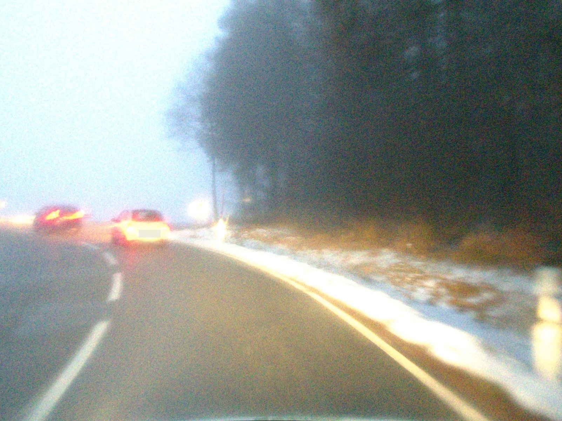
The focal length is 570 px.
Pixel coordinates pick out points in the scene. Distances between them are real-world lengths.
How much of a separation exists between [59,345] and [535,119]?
1293cm

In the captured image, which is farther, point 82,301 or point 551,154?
point 551,154

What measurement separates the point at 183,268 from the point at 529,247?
7947 mm

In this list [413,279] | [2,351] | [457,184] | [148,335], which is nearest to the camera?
[2,351]

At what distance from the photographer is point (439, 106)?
628 inches

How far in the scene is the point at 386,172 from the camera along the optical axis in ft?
62.9

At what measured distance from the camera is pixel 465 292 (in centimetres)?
1085

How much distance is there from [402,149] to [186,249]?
10.9 meters

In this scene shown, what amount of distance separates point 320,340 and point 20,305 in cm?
537

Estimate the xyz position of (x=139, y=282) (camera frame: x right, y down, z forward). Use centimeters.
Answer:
(-290, 141, 1159)

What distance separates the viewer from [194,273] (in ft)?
41.9

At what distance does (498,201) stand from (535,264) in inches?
71.0

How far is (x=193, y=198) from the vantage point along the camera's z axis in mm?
24980

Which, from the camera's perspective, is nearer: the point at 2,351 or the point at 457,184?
the point at 2,351

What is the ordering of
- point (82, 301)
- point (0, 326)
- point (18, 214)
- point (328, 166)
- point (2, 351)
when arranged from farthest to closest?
point (18, 214), point (328, 166), point (82, 301), point (0, 326), point (2, 351)

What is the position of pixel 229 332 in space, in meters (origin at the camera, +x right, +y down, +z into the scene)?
(-0.63, 1.42, 6.96)

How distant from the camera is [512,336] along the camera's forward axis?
8081 mm

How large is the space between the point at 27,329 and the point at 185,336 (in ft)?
6.94

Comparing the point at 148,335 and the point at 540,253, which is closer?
the point at 148,335

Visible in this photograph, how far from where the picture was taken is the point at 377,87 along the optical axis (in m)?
20.3

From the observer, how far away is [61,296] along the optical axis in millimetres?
10032

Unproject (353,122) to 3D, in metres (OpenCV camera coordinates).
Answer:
(2.68, -3.09, 20.91)

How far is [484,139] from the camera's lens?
14718mm
